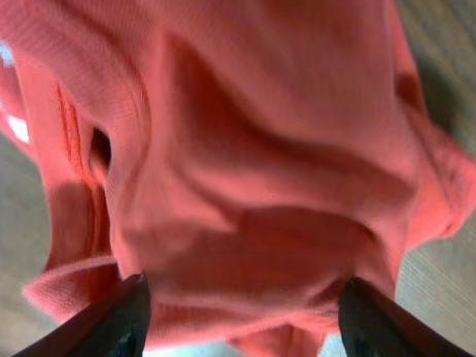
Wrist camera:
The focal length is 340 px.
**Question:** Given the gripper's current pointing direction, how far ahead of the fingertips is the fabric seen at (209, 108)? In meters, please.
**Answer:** around 0.022 meters

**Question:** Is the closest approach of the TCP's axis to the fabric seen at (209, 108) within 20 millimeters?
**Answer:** no

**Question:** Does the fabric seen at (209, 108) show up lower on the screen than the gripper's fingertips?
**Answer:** no

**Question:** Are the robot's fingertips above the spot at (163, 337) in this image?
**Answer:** yes

